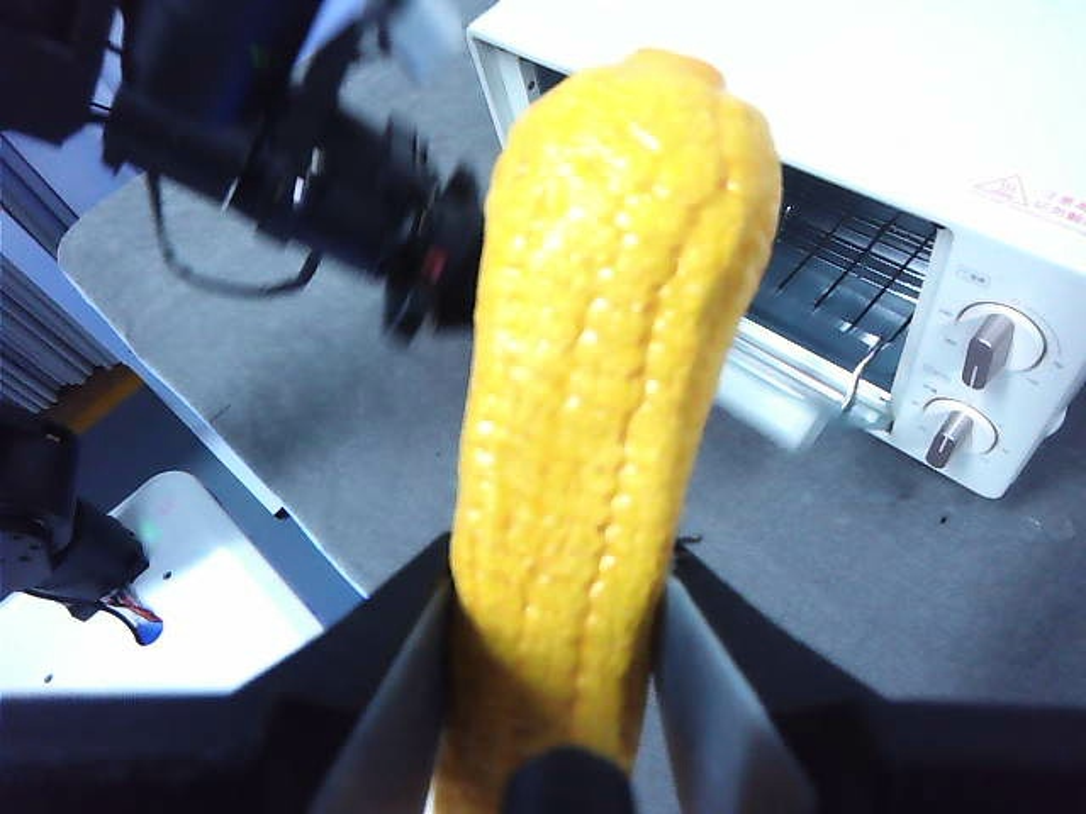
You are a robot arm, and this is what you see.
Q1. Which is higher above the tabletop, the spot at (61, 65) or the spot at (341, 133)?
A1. the spot at (61, 65)

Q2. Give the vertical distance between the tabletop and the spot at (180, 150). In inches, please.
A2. 10.0 inches

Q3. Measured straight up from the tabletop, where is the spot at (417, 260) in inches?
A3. 6.8 inches

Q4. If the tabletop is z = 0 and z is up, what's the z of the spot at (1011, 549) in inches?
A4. 0.0 inches

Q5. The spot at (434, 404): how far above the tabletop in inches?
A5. 0.0 inches

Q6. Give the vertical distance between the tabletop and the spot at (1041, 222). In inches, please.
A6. 8.0 inches

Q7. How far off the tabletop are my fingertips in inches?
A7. 12.7 inches

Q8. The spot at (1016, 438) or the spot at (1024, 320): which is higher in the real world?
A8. the spot at (1024, 320)

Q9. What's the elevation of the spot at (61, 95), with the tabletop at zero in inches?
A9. 11.7 inches

